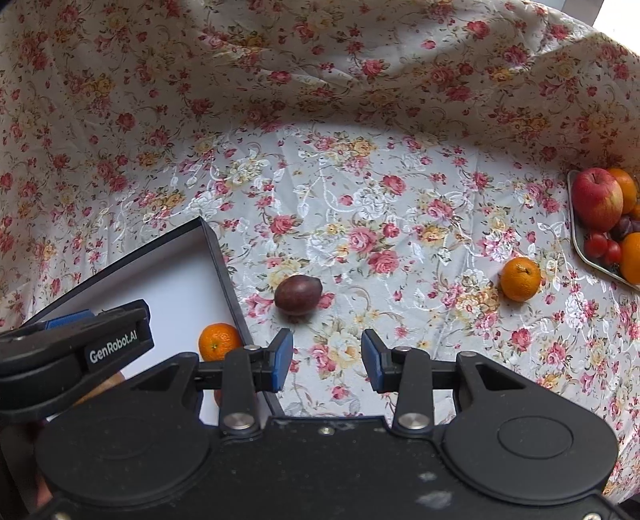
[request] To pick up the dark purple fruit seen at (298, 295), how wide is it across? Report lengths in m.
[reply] 0.04 meters
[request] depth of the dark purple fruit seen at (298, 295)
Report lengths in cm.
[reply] 24 centimeters
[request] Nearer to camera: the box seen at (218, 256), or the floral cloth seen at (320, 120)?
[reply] the box
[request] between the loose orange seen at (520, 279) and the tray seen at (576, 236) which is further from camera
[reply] the tray
